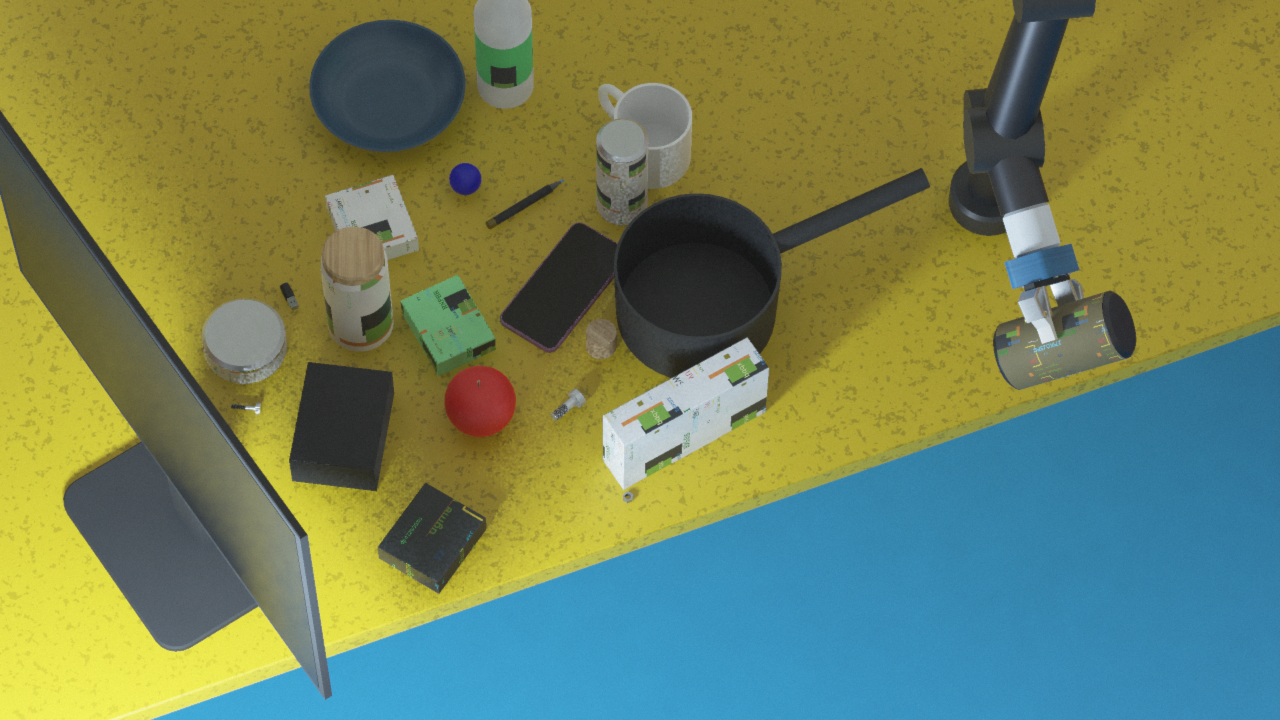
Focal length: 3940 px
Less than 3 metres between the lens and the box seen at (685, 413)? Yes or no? no
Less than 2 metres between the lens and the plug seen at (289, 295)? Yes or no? no
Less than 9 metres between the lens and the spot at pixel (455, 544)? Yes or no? yes
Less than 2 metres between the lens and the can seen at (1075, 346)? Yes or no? no
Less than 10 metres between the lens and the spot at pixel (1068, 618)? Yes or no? yes
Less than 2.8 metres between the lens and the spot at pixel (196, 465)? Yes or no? no
